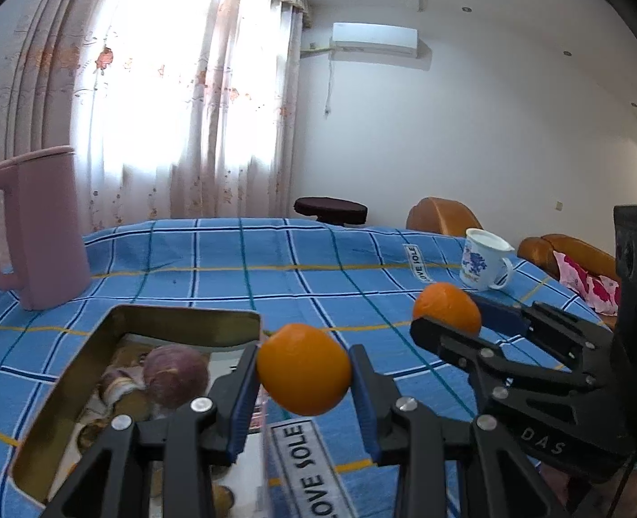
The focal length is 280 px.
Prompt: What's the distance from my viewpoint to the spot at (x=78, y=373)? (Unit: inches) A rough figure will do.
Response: 5 in

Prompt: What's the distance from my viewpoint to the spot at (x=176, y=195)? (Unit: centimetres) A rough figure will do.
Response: 127 cm

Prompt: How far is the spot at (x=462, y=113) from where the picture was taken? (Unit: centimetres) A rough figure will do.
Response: 207 cm

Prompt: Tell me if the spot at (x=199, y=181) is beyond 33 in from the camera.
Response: yes

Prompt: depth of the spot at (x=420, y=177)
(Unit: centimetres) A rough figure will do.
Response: 237 cm

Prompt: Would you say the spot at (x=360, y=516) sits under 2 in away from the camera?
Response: no

